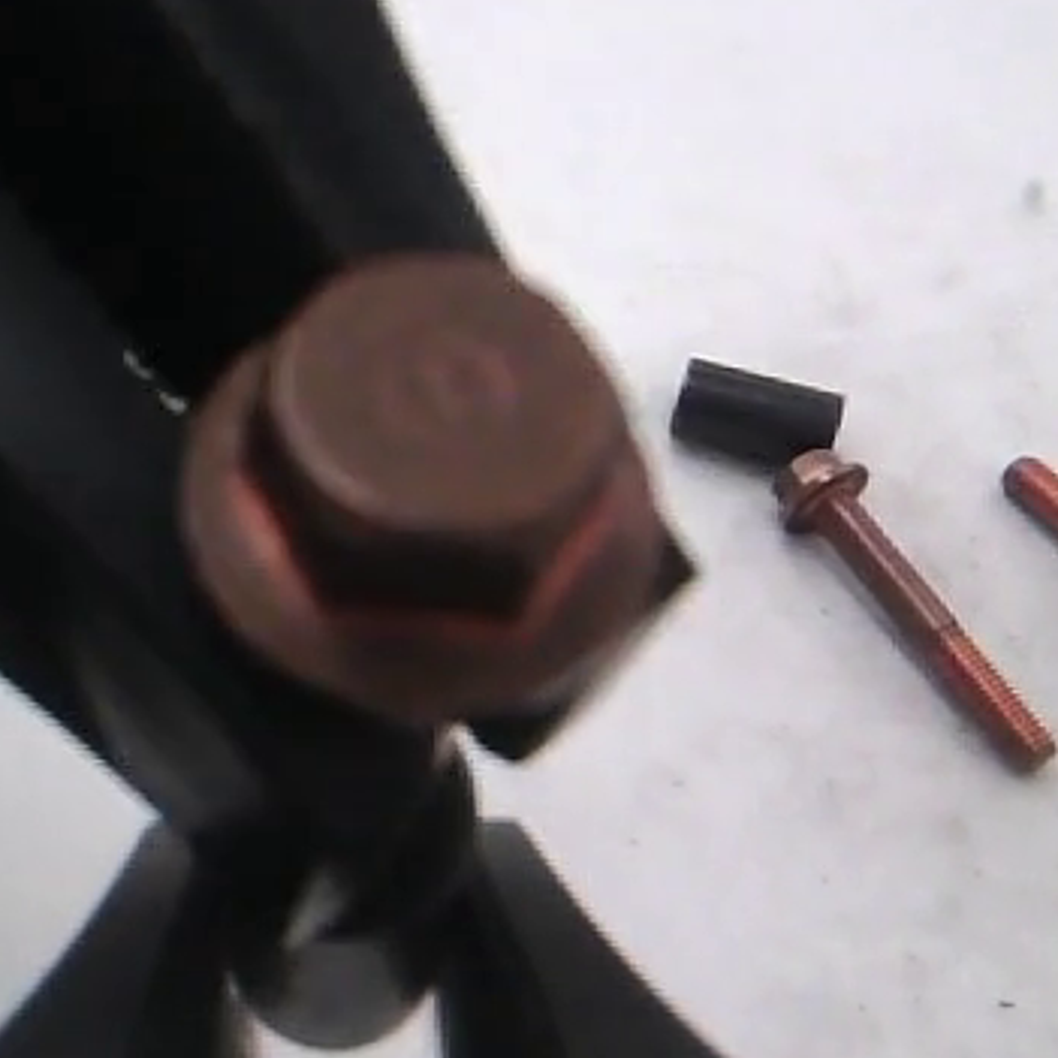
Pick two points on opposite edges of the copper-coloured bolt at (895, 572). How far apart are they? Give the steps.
Real size ≈ 7.2 cm
Endpoints: (793, 464), (1054, 740)
Size in pixels = √((1054 - 793)² + (740 - 464)²) = 380 px
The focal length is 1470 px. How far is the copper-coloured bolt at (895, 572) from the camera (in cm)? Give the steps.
Depth = focal length · real size / size in pixels = 1470 · 7.2 / 380 = 27.9 cm
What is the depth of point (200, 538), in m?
0.067
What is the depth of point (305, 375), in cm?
6.9
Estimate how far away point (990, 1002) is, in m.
0.255
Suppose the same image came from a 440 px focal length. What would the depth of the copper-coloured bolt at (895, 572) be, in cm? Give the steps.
Depth = focal length · real size / size in pixels = 440 · 7.2 / 380 = 8.3 cm
